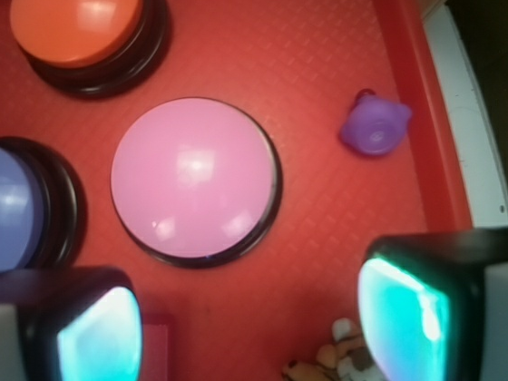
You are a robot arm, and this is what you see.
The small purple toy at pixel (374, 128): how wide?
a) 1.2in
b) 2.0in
a

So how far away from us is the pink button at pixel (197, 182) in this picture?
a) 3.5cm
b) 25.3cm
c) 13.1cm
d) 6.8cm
c

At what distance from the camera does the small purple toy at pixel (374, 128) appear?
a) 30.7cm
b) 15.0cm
b

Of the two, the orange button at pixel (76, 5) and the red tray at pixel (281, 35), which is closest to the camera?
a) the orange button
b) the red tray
a

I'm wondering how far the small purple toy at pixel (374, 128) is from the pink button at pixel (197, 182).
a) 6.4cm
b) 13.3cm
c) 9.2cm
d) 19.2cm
c

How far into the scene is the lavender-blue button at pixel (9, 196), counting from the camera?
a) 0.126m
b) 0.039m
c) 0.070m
a

